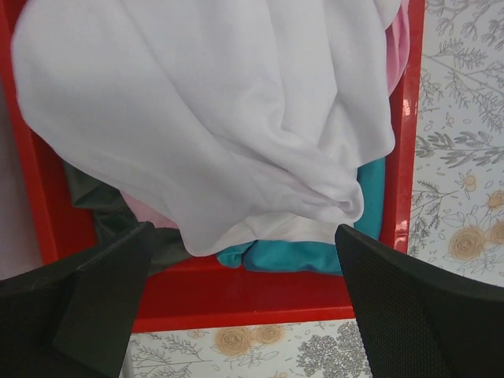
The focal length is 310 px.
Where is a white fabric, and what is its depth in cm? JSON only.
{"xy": [235, 114], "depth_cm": 16.3}
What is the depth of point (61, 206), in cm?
24.4
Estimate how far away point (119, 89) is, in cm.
16.6
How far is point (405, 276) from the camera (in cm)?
8.3
